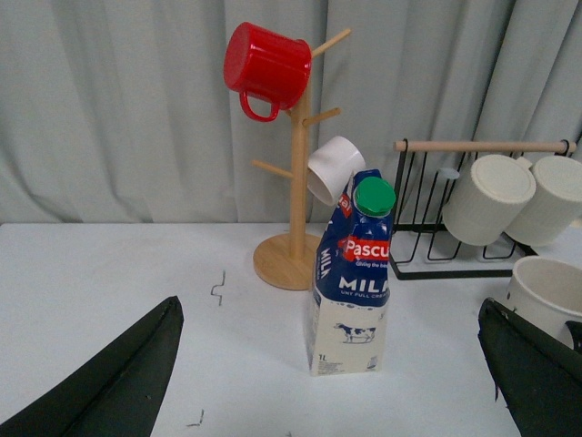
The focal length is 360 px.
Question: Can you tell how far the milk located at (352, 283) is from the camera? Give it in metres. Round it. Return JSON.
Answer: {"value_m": 0.29}

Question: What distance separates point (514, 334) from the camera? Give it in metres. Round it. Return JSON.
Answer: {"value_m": 0.08}

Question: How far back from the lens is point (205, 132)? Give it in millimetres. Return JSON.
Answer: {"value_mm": 519}

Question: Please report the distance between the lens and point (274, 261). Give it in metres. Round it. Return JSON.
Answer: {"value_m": 0.52}

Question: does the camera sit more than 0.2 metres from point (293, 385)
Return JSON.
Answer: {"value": true}

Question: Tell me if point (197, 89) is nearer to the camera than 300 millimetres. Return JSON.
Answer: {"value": false}

